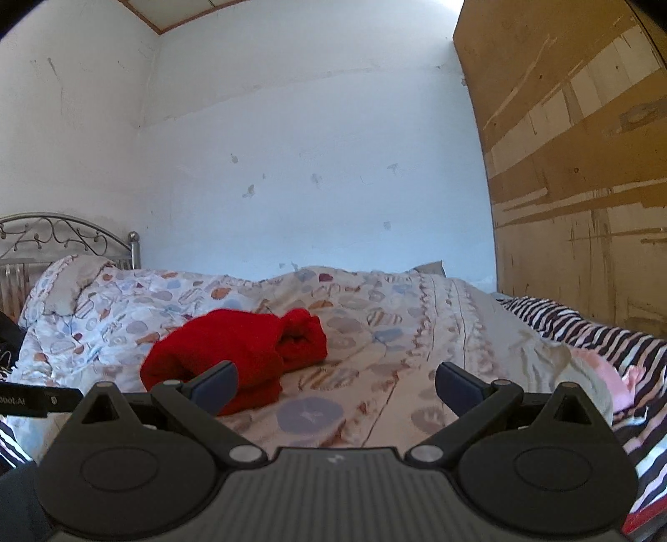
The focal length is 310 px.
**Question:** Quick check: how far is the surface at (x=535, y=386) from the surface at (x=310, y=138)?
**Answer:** about 1.8 m

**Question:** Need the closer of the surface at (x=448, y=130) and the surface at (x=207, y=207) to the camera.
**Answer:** the surface at (x=448, y=130)

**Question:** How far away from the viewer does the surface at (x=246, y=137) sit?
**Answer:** about 1.7 m

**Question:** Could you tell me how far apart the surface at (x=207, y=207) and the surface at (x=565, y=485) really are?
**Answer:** about 2.0 m

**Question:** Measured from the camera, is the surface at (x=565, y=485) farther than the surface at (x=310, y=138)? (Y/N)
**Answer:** N

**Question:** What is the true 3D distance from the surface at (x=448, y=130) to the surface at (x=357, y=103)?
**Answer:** about 0.6 m

